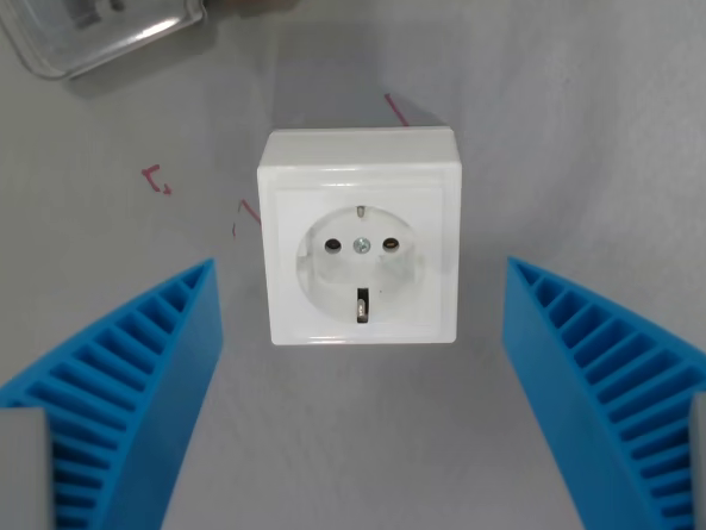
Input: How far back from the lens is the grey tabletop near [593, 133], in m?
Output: I'd estimate 0.252 m.
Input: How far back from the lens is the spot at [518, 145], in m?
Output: I'd estimate 0.255 m.
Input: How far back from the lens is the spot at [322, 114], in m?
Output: I'd estimate 0.251 m.
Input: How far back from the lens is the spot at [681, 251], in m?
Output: I'd estimate 0.270 m.
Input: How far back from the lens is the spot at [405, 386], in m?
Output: I'd estimate 0.298 m.
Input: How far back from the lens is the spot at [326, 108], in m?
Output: I'd estimate 0.250 m.
